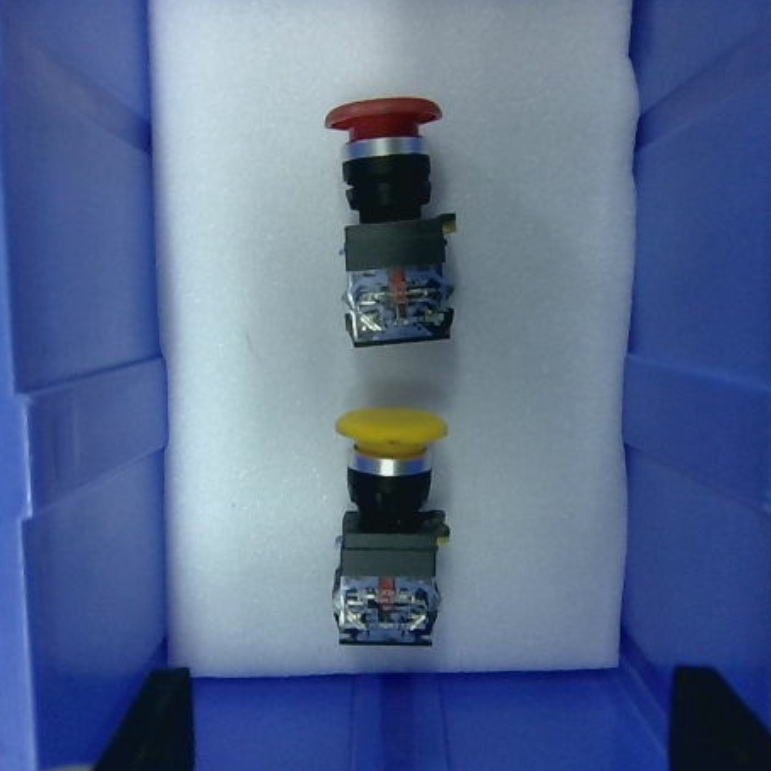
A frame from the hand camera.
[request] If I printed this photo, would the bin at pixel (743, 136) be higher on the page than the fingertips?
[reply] yes
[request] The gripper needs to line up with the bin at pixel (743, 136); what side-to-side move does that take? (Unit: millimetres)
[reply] right 82 mm
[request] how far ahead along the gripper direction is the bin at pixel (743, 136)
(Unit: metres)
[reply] 0.058 m
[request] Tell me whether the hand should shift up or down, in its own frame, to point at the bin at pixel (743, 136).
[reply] up
